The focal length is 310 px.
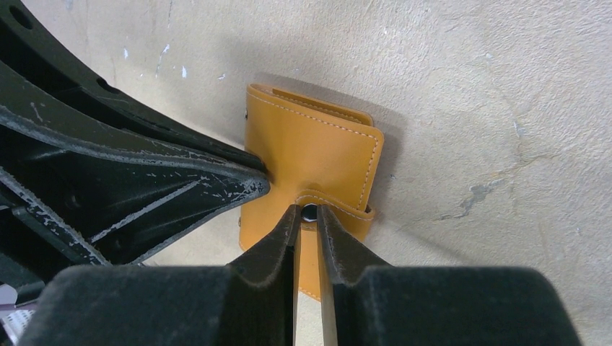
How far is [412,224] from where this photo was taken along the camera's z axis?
147 mm

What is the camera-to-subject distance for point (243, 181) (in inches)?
5.88

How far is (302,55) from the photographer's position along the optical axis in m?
0.15

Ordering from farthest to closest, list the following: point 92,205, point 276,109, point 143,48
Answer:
1. point 143,48
2. point 276,109
3. point 92,205

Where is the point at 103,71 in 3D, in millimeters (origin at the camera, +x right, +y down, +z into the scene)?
(-178, -91, 265)

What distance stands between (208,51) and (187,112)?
4.9 centimetres

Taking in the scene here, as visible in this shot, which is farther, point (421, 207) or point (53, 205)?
point (421, 207)

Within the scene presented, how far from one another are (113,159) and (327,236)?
0.261 feet

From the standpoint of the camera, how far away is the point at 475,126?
119 millimetres

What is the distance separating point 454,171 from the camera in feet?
0.42

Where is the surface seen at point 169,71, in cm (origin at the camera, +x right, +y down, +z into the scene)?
(-9.8, -7.3, 21.4)

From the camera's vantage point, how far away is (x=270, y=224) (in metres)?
0.18

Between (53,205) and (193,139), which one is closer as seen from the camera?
(53,205)

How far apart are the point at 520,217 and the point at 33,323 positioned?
140 mm

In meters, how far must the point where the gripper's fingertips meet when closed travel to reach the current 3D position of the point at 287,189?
0.02

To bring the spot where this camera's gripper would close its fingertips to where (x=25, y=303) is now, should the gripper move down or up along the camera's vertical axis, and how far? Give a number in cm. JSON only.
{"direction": "down", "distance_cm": 3.1}

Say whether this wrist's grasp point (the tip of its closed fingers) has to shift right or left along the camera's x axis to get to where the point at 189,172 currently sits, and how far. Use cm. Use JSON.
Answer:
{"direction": "left", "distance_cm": 5.1}

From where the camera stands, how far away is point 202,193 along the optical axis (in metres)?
0.14

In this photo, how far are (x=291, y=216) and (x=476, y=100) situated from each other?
8.3 cm

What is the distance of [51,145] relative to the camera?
103 millimetres

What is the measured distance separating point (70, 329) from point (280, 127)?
12.9 centimetres

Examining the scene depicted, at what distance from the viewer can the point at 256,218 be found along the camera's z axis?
0.18 meters

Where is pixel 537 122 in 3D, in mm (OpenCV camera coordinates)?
(78, -20, 108)

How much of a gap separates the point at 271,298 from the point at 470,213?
0.11m

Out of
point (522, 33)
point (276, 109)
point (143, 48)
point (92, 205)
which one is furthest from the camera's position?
point (143, 48)

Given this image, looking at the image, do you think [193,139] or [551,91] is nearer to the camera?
[551,91]

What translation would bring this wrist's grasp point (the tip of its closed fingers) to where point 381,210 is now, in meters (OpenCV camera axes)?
(0.036, 0.001, 0.004)
